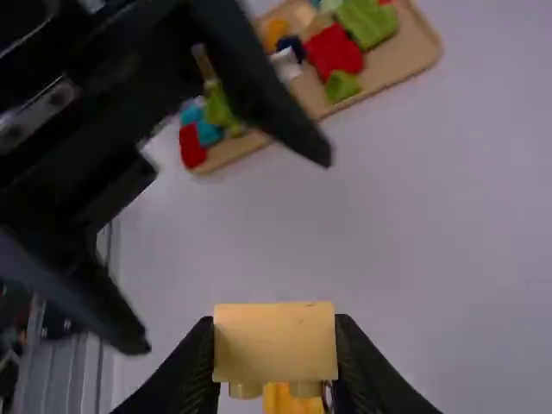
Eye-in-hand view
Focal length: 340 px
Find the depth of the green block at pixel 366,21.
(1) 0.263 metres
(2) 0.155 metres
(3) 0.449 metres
(3)
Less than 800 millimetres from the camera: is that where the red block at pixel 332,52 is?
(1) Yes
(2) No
(1)
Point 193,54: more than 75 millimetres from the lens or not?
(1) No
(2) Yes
(2)
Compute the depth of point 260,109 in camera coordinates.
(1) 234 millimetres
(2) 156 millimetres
(2)
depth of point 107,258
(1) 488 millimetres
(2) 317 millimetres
(1)
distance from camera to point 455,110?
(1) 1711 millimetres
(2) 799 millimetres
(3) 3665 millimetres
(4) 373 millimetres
(4)
